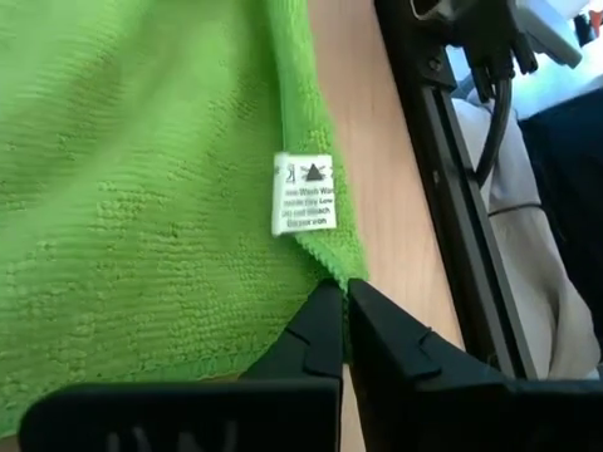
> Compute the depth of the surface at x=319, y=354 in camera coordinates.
Approximately 2.5 in
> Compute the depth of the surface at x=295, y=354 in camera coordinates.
Approximately 2.5 in
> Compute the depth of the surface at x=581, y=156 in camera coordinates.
Approximately 22.7 in
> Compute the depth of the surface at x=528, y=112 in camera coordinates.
Approximately 24.7 in
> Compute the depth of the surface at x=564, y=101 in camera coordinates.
Approximately 25.7 in
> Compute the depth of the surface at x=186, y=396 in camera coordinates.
Approximately 1.3 in
